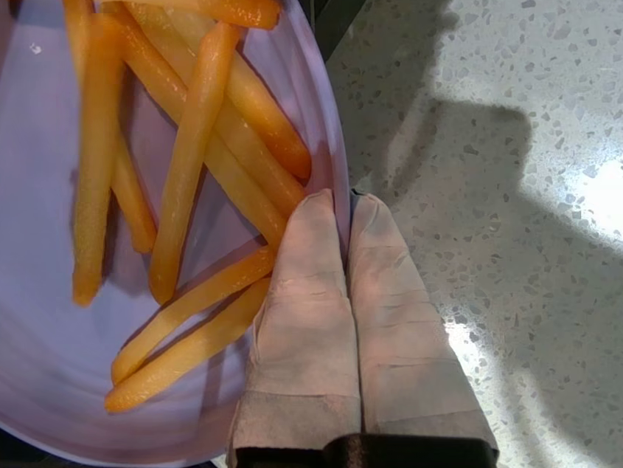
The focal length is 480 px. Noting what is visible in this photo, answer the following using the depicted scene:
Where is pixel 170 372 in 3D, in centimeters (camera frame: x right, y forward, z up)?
(-4.7, 15.8, -4.6)

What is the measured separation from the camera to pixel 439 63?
6.97 inches

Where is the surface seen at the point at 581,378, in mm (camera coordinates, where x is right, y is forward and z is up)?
(107, 193, -57)

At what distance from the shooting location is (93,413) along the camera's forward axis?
0.172 metres

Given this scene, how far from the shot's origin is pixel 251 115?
0.441 ft

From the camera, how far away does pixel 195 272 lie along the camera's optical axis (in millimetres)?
162

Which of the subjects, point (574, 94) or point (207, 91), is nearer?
point (207, 91)

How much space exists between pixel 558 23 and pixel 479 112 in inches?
1.45

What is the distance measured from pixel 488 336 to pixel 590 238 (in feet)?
0.179

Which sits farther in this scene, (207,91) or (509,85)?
(509,85)

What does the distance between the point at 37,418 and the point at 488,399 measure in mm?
181

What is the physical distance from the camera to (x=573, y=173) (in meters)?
0.173

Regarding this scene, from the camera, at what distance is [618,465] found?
7.77 inches

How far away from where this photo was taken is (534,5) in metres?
0.163

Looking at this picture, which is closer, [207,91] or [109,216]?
[207,91]

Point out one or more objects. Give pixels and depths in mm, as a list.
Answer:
- fries (189, 165): 140 mm

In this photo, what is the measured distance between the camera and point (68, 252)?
7.12 inches

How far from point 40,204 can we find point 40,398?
0.074 meters
